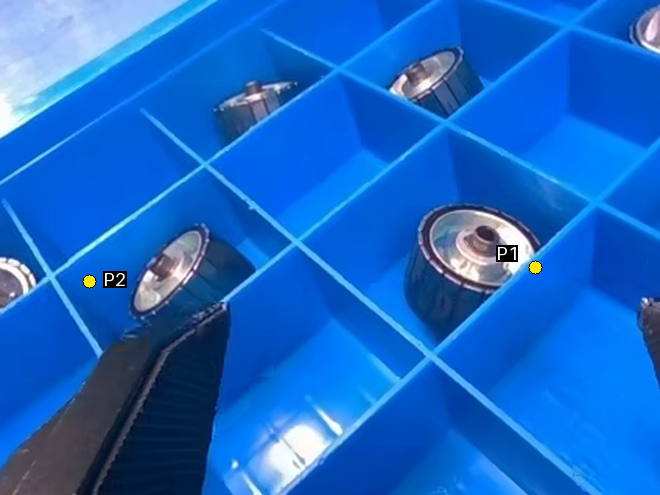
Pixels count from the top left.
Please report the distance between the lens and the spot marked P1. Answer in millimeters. From where the picture was taken, the spot marked P1 is about 144 mm away.
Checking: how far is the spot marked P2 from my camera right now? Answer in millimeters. The distance from the camera to the spot marked P2 comes out to 185 mm.
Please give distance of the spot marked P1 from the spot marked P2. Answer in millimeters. The straight-line distance between the spot marked P1 and the spot marked P2 is 127 mm.
